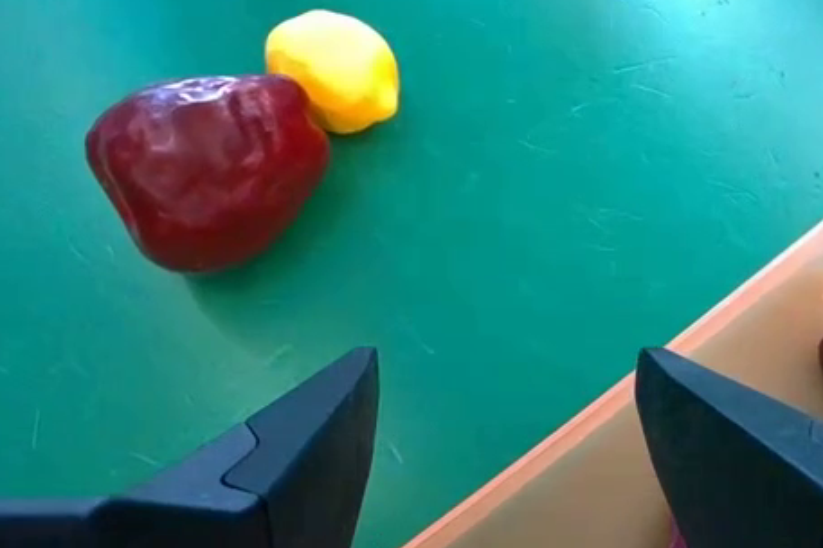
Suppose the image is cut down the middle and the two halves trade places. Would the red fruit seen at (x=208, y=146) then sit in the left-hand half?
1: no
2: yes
1
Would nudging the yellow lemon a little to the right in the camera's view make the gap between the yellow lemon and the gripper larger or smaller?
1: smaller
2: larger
1
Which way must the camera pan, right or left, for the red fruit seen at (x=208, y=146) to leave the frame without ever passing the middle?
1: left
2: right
2
